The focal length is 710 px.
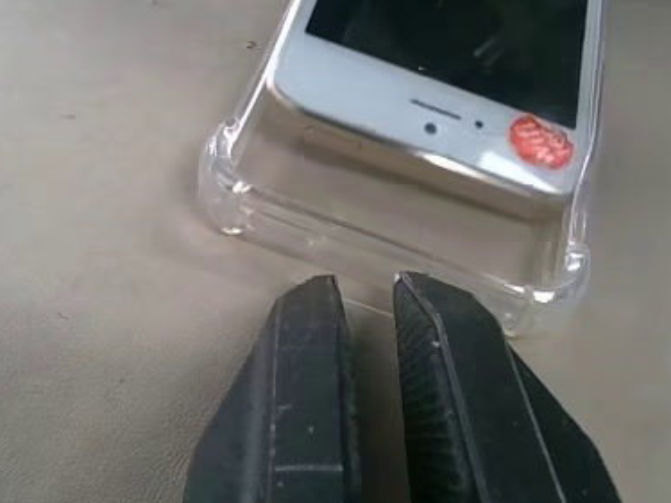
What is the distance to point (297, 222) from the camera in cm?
11.3

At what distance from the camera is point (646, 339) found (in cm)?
11.9

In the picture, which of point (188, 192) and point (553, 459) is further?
point (188, 192)

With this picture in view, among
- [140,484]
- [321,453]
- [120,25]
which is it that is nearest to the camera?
[321,453]

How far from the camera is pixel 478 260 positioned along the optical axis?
4.62 inches

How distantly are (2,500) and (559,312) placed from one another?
8.7 centimetres

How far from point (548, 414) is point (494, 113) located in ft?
0.20

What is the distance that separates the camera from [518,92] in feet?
0.40

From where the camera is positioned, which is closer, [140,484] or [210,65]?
[140,484]

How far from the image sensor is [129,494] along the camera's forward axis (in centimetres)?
8.6

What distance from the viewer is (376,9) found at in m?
0.12

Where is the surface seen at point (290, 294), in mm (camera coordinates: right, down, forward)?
(-6, 6, 92)

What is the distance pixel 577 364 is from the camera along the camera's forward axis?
11.5cm

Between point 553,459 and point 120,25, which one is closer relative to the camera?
point 553,459

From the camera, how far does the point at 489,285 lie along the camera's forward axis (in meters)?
0.12

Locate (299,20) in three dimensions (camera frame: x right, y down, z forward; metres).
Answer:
(-0.006, -0.038, 0.116)

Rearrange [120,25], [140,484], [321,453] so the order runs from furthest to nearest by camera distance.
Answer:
[120,25] → [140,484] → [321,453]

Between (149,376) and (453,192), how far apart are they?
0.182ft

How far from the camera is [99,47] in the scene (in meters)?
0.12

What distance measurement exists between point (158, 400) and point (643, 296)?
0.275ft

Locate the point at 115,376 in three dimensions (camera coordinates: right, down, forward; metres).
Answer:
(-0.030, 0.017, 0.094)

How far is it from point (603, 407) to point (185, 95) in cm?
8.6

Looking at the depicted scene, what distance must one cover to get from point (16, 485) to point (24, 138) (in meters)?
0.06
